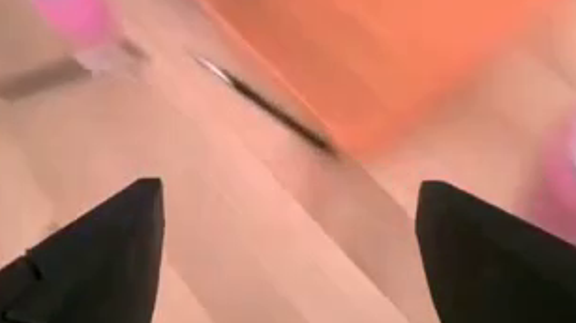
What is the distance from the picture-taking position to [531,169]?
0.402m

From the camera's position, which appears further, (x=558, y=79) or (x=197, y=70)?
(x=197, y=70)

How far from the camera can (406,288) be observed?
390 mm

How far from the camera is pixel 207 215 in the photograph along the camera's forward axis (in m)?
0.429

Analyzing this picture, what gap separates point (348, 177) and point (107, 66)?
0.721 ft

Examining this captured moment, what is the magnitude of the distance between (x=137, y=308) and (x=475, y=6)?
41.6cm

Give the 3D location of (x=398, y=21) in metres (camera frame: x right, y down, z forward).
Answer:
(0.082, -0.105, 0.457)

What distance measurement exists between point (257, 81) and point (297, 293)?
6.26 inches

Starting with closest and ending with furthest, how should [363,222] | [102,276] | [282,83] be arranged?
[102,276] < [363,222] < [282,83]

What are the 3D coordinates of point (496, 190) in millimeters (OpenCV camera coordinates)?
(131, 17, 401)

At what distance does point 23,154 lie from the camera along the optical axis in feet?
1.552

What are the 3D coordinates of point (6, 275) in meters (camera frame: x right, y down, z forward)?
(-0.033, 0.013, 0.069)

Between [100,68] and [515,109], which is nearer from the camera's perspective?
[515,109]

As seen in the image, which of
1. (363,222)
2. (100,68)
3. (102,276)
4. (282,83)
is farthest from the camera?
(100,68)

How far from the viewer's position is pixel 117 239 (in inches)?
3.11

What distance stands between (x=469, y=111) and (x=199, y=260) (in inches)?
8.23

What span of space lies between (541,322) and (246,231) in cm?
35.1

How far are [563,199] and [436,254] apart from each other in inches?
7.58

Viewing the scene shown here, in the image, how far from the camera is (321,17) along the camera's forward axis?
47.0cm

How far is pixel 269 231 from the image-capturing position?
41.7 centimetres

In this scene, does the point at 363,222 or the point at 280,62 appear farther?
the point at 280,62

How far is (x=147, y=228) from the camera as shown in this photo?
0.091 meters

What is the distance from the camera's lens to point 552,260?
78mm
